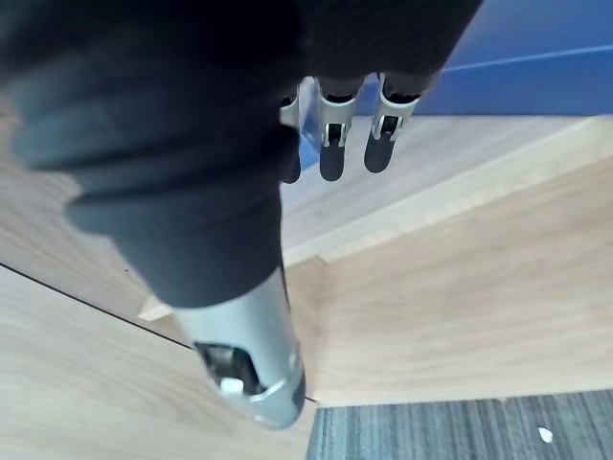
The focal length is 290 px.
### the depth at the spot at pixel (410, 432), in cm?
About 50.0 centimeters from the camera.

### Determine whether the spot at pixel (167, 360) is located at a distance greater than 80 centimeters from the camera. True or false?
False.

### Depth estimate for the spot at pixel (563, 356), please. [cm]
Maybe 37.5 centimeters.

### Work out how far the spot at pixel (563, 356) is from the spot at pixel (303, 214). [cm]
Around 40.2 centimeters.

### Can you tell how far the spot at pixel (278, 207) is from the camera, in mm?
Roughly 56 millimeters from the viewpoint.

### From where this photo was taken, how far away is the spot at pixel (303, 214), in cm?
The spot at pixel (303, 214) sits about 26.6 centimeters away.

